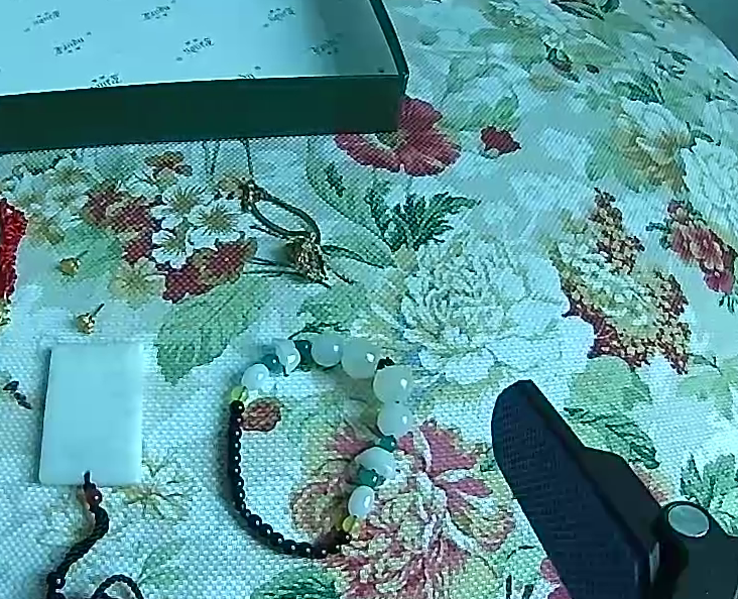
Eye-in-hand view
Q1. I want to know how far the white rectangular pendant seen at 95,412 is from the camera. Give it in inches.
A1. I'd say 7.7 inches.

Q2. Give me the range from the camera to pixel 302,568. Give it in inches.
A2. Close to 7.3 inches.

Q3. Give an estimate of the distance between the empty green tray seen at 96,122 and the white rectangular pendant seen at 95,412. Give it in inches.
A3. roughly 5.4 inches

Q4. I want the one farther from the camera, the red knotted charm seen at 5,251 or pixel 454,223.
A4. Pixel 454,223 is more distant.

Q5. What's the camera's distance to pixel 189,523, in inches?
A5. I'd say 7.3 inches.

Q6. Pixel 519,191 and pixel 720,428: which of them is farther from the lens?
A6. Pixel 519,191 is deeper.

